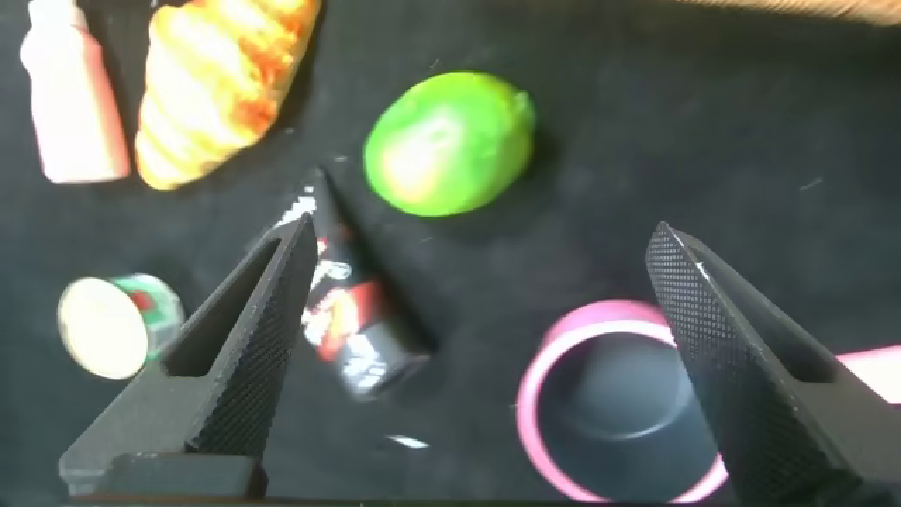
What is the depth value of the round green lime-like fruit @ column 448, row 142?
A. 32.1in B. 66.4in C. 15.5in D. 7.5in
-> D.
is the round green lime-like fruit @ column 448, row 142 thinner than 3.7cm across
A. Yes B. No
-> B.
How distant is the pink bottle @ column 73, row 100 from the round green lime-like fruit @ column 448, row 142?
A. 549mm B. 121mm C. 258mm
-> C.
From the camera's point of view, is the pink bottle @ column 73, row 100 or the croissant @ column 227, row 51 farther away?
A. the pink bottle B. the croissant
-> A.
